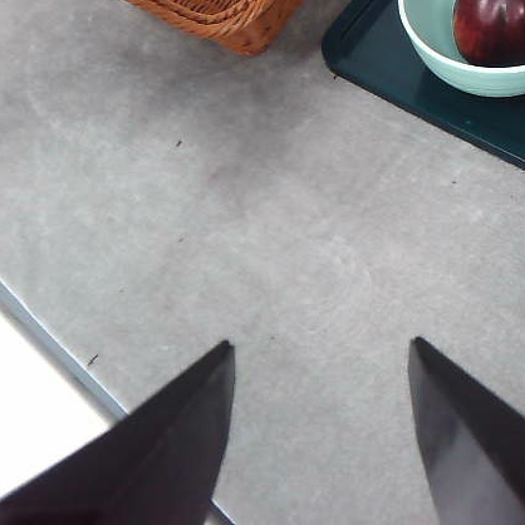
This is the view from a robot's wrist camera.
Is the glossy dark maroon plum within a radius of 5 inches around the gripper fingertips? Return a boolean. False
